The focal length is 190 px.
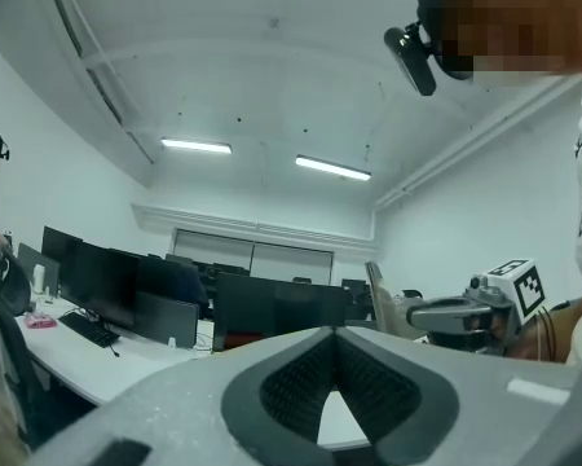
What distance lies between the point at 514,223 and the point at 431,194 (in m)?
1.536

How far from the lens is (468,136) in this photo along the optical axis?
4.923ft

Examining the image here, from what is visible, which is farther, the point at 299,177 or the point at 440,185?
the point at 299,177

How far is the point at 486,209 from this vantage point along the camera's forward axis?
1613 mm

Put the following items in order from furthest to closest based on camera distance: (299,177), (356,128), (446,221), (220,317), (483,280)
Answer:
(299,177) > (356,128) > (446,221) > (220,317) > (483,280)

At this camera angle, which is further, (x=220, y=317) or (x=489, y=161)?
(x=489, y=161)

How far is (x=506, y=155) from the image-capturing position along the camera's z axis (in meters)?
1.337

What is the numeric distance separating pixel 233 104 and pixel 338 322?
3.153 m

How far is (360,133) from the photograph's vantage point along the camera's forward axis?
2.722 meters

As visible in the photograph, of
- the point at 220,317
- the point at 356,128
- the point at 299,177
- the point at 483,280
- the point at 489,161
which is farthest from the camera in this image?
the point at 299,177

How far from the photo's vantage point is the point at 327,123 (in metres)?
2.701

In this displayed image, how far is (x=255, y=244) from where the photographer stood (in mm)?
4340

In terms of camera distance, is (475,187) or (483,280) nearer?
(483,280)

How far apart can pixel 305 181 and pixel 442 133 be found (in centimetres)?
280.3

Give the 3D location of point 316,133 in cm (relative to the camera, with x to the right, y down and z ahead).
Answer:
(36.3, -160.8, 296.0)

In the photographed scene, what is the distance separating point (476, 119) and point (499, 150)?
62.3 centimetres

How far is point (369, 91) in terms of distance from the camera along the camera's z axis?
199.7cm

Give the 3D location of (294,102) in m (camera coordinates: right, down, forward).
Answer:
(-0.017, -1.813, 2.469)

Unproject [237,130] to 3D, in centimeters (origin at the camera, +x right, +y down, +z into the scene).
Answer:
(-97.1, -175.4, 319.6)

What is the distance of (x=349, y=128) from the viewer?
268.3 centimetres

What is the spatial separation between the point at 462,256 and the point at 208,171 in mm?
4891

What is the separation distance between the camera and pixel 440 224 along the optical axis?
7.886 feet

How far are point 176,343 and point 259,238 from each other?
10.923 ft
